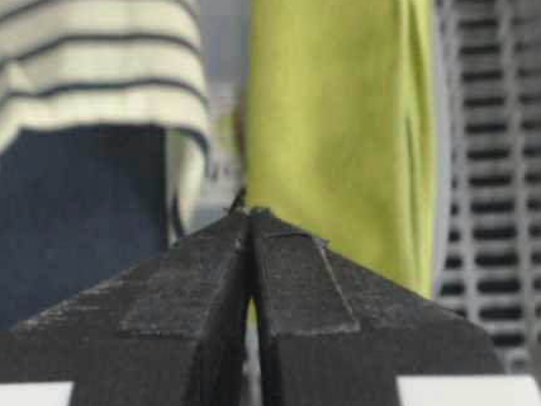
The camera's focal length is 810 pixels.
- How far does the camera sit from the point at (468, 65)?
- About 43.4 cm
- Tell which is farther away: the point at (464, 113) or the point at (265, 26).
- The point at (464, 113)
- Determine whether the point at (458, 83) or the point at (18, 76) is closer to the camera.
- The point at (18, 76)
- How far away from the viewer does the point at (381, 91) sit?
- About 33.6 cm
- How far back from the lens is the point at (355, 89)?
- About 34.3 cm
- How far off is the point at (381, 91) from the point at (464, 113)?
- About 11.3 cm
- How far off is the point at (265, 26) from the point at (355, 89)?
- About 4.9 cm
